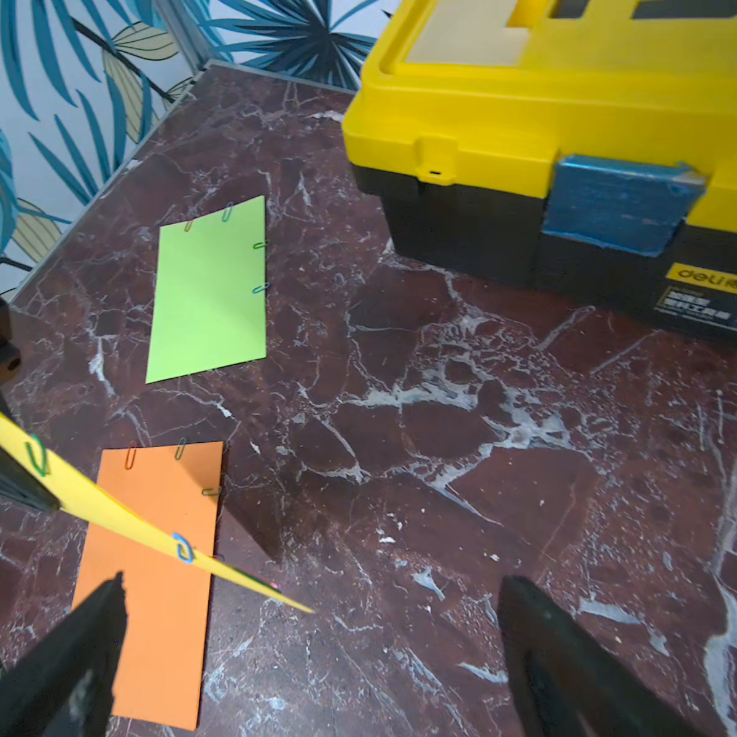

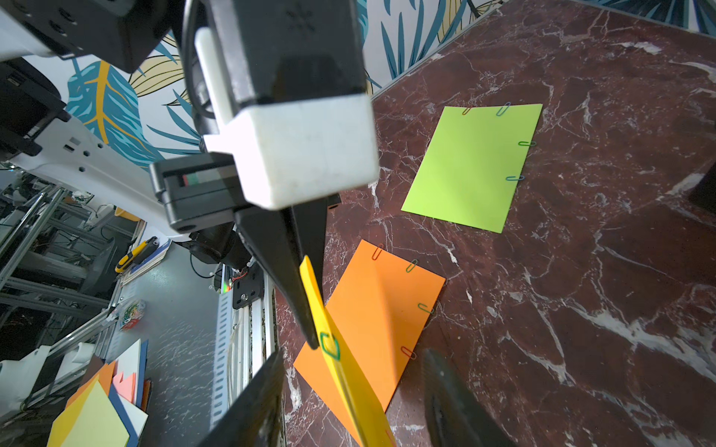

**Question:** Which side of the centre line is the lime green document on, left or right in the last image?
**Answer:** right

